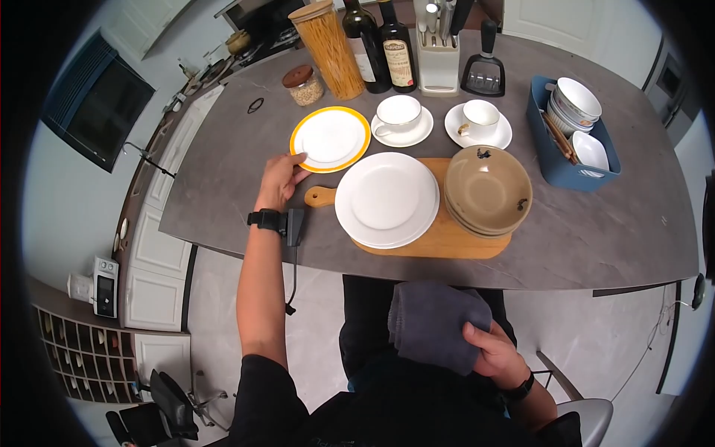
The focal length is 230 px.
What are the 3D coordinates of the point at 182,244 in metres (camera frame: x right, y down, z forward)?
(-1.674, 0.157, 1.495)

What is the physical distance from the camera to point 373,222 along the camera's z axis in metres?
0.38

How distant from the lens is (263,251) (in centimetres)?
34.4

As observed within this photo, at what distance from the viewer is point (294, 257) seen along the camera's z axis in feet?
1.37

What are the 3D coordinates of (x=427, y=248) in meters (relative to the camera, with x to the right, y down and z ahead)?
(0.088, 0.036, 0.362)

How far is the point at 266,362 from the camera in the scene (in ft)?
0.91

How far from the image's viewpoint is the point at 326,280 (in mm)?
1257

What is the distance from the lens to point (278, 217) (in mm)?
377

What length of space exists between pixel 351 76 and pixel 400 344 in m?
0.59

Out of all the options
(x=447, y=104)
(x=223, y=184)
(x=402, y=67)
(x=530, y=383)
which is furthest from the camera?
(x=223, y=184)

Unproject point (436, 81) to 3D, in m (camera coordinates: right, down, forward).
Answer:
(0.151, -0.347, 0.455)

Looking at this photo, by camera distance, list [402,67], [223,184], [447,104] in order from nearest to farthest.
[402,67]
[447,104]
[223,184]

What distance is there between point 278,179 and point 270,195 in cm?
3.6

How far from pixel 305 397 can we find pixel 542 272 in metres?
1.54

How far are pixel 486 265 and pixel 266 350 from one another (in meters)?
0.38

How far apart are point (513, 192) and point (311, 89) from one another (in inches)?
21.33

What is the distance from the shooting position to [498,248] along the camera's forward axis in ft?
1.10

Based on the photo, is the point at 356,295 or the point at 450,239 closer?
the point at 450,239

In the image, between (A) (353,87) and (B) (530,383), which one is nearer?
(B) (530,383)

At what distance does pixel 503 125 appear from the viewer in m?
0.39

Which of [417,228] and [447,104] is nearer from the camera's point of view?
[417,228]

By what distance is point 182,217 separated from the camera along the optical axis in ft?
1.91

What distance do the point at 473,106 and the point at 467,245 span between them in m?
0.27
